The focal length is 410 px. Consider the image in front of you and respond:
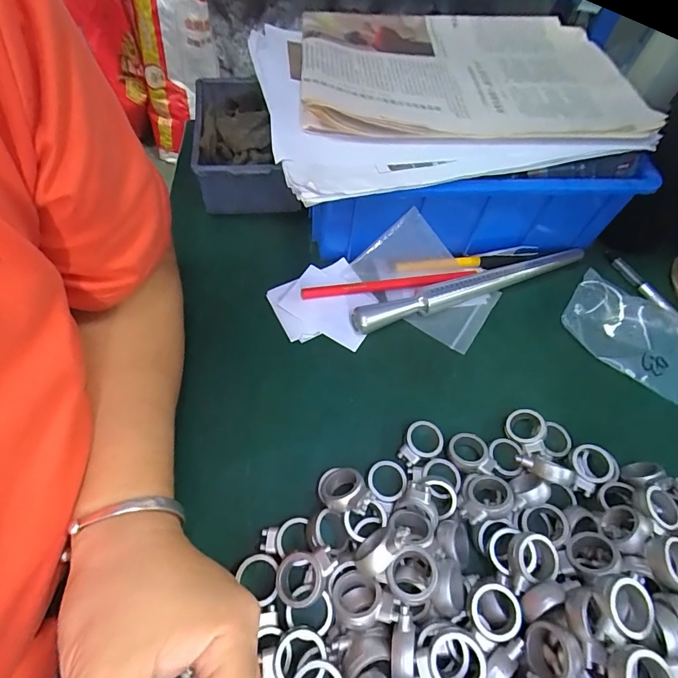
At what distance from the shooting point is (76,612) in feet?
0.499

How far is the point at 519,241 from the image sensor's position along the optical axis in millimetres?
374

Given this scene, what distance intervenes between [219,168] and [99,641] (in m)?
0.326

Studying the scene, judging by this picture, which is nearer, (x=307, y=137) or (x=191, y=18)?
(x=307, y=137)

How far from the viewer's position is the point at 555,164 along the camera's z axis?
1.042ft

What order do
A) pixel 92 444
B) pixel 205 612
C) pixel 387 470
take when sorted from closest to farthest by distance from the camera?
1. pixel 205 612
2. pixel 92 444
3. pixel 387 470

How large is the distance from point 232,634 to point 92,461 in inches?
3.90

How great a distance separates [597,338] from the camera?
34.2 centimetres

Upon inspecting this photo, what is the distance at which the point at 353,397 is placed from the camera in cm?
30.0

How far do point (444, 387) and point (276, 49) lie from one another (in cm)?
39.4

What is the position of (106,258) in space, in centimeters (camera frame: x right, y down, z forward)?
(-10.7, -3.7, 18.8)

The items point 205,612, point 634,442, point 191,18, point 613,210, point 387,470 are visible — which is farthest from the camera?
point 191,18

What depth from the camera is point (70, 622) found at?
0.150m

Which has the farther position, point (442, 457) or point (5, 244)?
point (442, 457)

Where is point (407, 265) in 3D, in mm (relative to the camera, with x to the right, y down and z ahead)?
(62, -66, 366)

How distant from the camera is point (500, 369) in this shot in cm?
32.2

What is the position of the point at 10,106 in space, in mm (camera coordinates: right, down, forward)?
(-104, -74, 130)

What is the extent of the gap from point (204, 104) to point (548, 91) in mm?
326

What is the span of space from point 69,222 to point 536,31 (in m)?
0.456

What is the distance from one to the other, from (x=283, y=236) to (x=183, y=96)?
6.028ft

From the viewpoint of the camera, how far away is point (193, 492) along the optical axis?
0.251 metres

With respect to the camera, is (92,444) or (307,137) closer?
(92,444)

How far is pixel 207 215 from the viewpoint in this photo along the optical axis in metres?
0.386
